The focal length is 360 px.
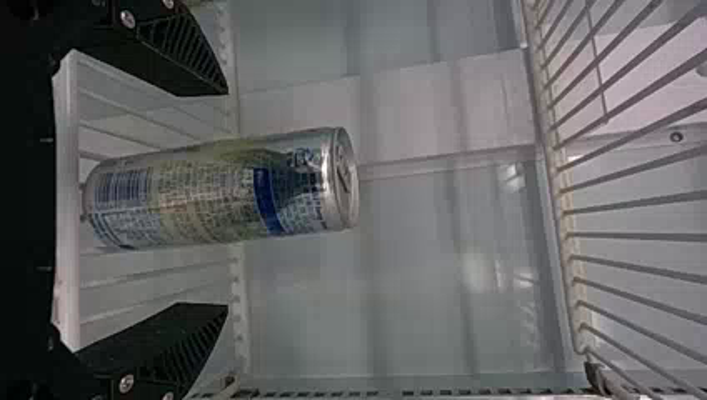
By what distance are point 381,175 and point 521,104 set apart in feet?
0.434

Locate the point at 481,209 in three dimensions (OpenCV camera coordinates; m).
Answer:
(0.104, 0.009, 0.310)

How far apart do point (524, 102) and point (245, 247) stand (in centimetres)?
27.8

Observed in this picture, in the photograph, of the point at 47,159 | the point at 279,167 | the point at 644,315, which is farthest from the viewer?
the point at 644,315

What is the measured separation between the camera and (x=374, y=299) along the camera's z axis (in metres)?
0.320

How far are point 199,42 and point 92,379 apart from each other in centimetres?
12.7

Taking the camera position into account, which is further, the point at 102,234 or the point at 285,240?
the point at 285,240

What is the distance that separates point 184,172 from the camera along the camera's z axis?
17.3 cm

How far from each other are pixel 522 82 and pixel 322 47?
188 mm

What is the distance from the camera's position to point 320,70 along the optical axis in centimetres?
35.1

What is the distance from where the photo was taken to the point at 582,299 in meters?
0.271

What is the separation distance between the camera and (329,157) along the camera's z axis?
0.162 meters

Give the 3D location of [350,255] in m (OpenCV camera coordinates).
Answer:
(-0.007, 0.052, 0.326)

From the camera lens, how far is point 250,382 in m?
0.316

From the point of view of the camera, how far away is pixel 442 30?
336mm

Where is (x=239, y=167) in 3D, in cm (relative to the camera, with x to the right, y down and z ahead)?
(-5.6, -1.4, 16.8)

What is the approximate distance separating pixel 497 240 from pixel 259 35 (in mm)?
303

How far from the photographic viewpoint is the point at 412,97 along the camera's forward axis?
321 millimetres

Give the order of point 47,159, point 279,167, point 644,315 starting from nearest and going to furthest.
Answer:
point 47,159 → point 279,167 → point 644,315

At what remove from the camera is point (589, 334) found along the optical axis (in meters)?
0.267

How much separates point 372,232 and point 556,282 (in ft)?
0.514

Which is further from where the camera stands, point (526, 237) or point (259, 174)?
point (526, 237)

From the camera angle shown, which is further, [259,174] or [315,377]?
[315,377]
